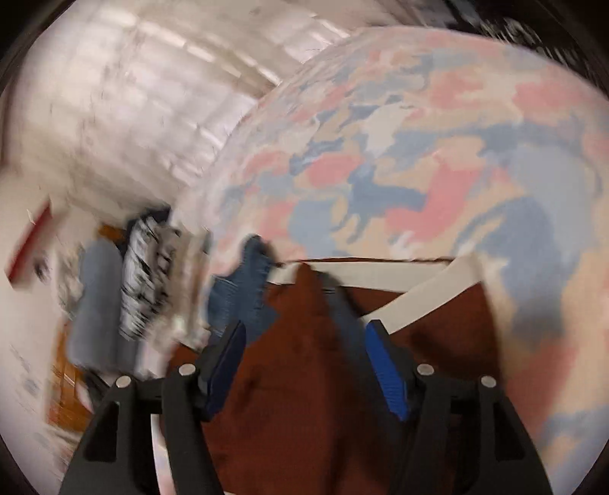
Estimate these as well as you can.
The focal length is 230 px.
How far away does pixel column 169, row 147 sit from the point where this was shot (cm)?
107.2cm
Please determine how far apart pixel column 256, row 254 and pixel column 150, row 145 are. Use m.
1.265m
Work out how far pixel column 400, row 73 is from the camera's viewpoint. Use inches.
11.4in
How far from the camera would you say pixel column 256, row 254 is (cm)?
32.7cm
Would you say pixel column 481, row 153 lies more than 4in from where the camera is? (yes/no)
Yes
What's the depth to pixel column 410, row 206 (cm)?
21.1cm
